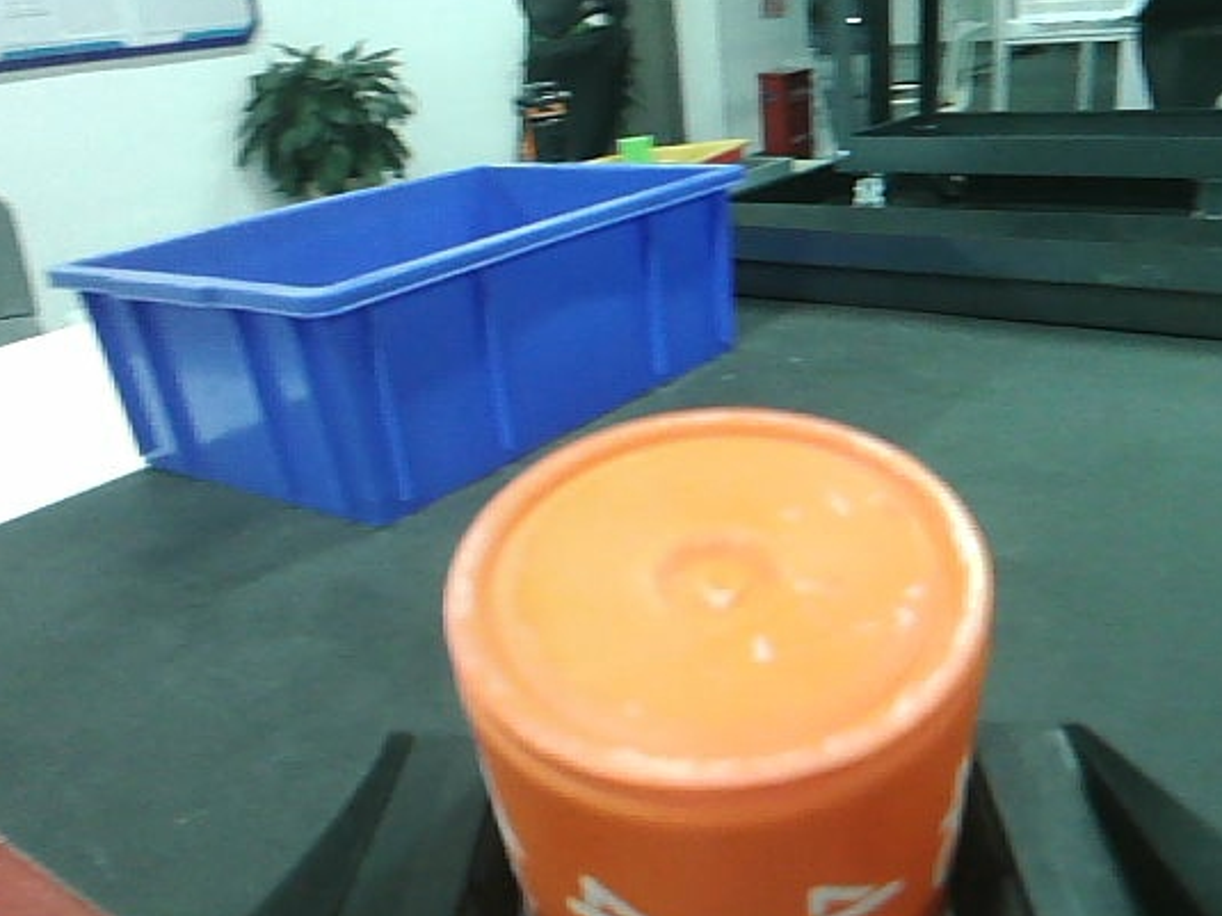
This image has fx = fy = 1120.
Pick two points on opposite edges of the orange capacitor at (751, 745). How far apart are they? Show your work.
Actual size ≈ 4.1 cm
Opposite edges: (478, 745), (974, 745)
Apparent size = 974 - 478 = 496 px
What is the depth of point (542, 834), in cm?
9.0
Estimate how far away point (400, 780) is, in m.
0.105
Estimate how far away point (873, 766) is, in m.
0.084
